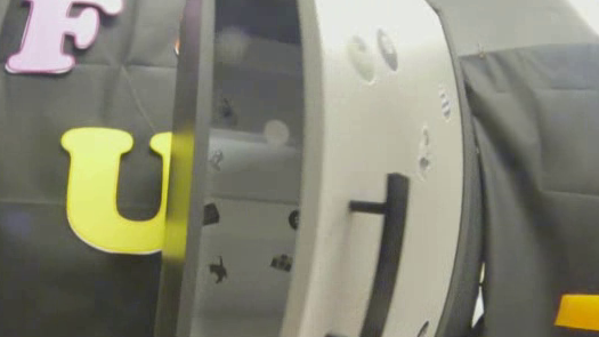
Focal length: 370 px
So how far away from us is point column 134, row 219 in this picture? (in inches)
approx. 29.7 inches
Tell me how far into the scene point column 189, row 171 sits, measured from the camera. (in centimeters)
approx. 37.8 centimeters
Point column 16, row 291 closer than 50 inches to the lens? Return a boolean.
true
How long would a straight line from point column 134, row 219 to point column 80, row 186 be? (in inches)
approx. 6.1 inches
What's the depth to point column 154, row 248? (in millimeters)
approx. 758 millimeters
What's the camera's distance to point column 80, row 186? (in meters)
approx. 0.714 meters
